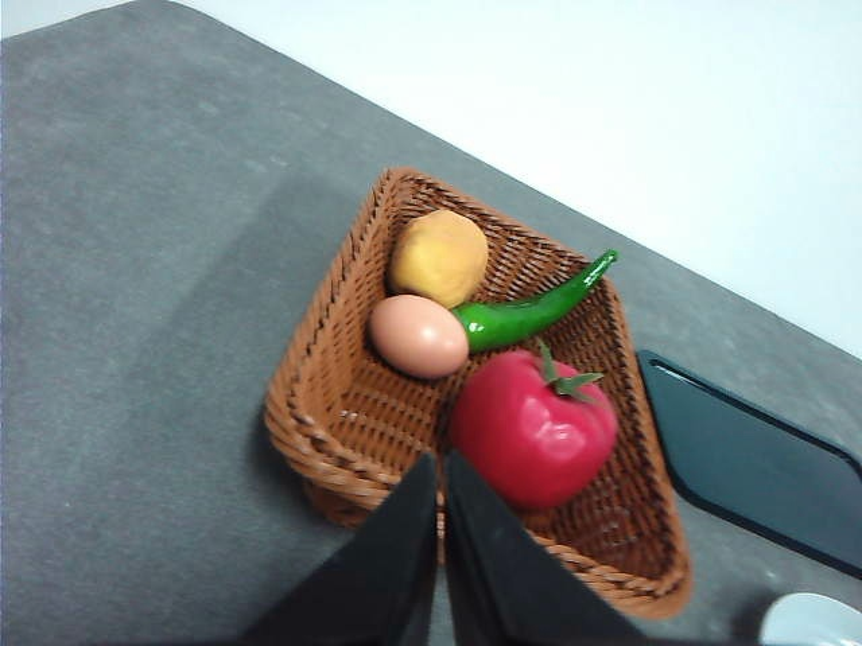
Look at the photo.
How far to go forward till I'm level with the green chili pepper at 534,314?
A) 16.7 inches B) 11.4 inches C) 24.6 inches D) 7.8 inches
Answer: B) 11.4 inches
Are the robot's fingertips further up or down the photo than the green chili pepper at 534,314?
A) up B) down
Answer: B) down
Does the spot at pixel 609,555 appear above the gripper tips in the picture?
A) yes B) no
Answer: B) no
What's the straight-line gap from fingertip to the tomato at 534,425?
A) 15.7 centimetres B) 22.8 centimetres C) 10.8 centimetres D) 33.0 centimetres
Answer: A) 15.7 centimetres
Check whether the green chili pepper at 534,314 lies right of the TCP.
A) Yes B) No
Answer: A) Yes
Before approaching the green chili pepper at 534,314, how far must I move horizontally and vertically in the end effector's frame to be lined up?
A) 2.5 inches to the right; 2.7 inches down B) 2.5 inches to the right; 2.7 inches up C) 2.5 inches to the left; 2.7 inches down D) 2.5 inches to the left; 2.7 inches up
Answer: A) 2.5 inches to the right; 2.7 inches down
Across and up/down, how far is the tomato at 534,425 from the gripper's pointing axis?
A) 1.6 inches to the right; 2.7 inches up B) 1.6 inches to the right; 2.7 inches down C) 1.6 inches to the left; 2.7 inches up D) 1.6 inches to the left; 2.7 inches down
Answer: B) 1.6 inches to the right; 2.7 inches down
